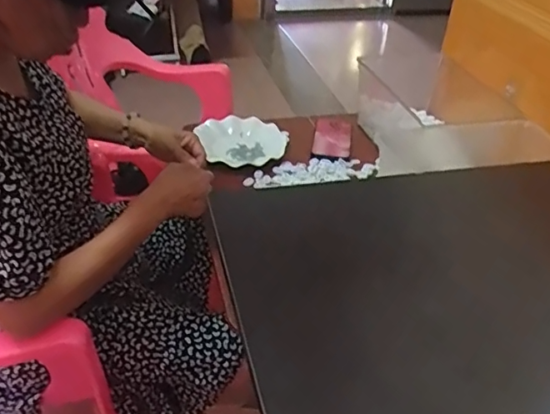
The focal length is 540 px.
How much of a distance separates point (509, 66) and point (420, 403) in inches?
25.31

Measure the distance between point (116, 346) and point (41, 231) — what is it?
26.3 cm

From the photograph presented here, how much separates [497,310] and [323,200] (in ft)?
0.961

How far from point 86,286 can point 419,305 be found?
0.453m

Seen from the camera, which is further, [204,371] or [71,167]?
[204,371]

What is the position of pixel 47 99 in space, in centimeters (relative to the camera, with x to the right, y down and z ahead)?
(-34.4, -16.1, 82.1)

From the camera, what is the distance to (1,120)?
0.683m

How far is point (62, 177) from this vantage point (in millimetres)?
789

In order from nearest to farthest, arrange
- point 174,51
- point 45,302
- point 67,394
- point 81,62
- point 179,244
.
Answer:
1. point 45,302
2. point 67,394
3. point 179,244
4. point 81,62
5. point 174,51

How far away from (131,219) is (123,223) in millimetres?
11

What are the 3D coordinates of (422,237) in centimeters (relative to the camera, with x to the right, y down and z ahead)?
(18.7, 3.9, 68.9)

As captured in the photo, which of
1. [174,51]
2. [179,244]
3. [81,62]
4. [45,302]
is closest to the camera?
[45,302]

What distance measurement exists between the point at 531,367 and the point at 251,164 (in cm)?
57.1

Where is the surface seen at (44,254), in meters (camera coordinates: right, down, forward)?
(-0.289, 0.059, 0.682)

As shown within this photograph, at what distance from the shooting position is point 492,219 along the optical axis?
2.301 feet

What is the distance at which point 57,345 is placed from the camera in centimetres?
76.3

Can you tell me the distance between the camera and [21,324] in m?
0.732

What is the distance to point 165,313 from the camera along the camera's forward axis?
91.4cm

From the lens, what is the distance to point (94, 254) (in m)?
0.753

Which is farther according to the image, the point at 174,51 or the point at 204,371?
the point at 174,51

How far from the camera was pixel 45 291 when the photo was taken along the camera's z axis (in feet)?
2.302

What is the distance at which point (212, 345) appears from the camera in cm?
88.5

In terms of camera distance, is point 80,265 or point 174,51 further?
point 174,51
